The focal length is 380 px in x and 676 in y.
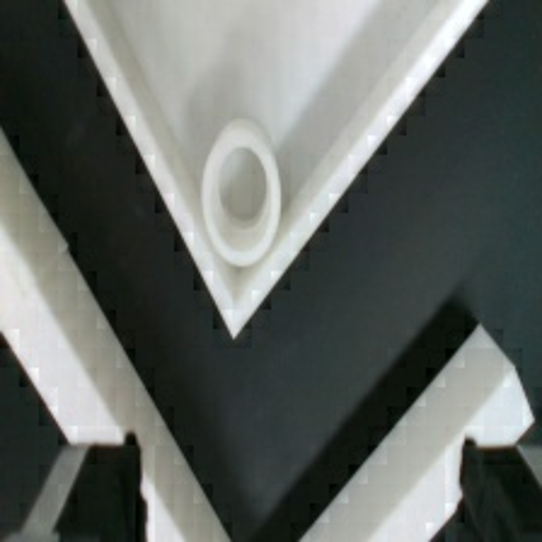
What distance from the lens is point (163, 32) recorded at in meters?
0.18

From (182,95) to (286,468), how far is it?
0.13 metres

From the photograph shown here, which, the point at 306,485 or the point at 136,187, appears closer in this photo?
the point at 136,187

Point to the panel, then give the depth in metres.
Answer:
(291, 85), 0.192 metres

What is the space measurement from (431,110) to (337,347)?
8.5cm

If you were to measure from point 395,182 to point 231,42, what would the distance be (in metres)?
0.09

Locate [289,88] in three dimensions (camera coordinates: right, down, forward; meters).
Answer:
(0.007, -0.051, 0.192)

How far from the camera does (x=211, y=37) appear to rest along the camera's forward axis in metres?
0.18

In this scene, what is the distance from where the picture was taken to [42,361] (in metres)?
0.19

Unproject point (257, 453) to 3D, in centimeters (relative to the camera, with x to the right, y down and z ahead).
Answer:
(-1.0, 6.2, 22.4)

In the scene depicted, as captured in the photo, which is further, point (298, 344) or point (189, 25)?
point (298, 344)

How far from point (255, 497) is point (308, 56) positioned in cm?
14.4

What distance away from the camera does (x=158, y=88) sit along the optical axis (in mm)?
187

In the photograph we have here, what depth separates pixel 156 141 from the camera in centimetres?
17.8

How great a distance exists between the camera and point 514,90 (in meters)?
0.19

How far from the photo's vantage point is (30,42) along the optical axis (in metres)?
0.18

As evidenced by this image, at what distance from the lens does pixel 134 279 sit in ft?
0.67

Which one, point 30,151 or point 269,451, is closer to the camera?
point 30,151
